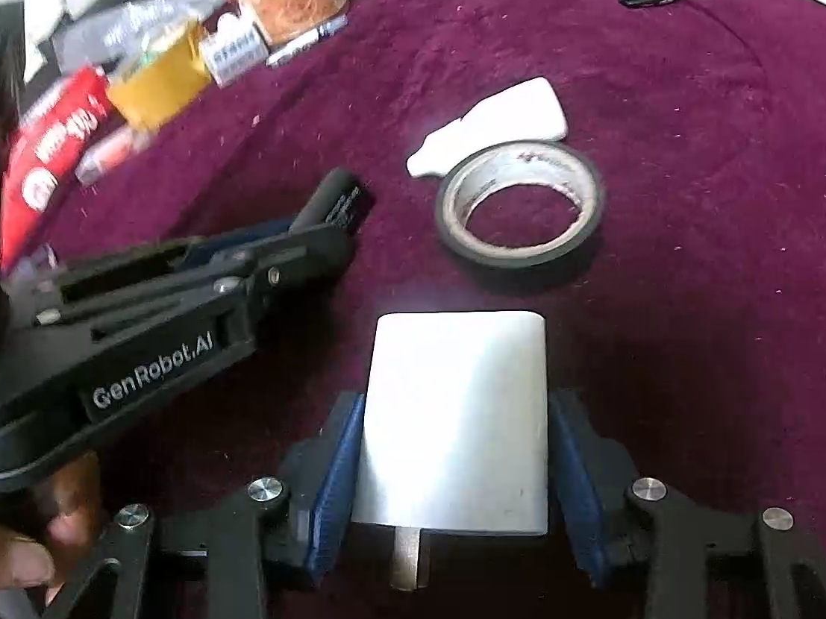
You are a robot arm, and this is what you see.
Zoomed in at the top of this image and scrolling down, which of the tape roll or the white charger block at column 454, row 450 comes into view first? the tape roll
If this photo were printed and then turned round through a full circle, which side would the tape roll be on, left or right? right
